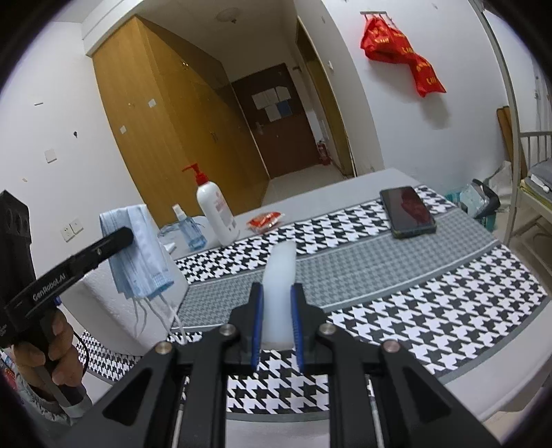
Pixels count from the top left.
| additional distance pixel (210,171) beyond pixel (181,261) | 1.201 metres |
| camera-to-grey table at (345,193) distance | 0.487 metres |
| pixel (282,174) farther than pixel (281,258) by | 3.755 metres |
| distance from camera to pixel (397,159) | 1.159 metres |
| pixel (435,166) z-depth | 1.134 metres |
